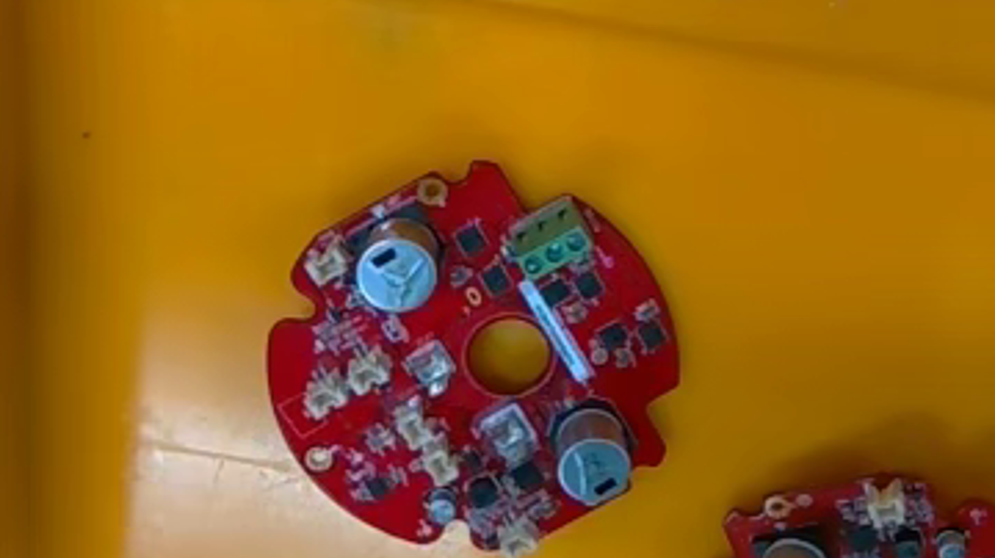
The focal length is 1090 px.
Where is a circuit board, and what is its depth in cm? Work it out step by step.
Location: (385, 393)
Edges: (302, 468), (639, 257)
Apparent size = sqrt((639 - 302)^2 + (468 - 257)^2) = 398 px
True size: about 9.2 cm
Distance from the camera = focal length * true size / apparent size = 1090 * 9.2 / 398 = 25.2 cm
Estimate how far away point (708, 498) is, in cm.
27.0
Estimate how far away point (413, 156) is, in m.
0.239
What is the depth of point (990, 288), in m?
0.247
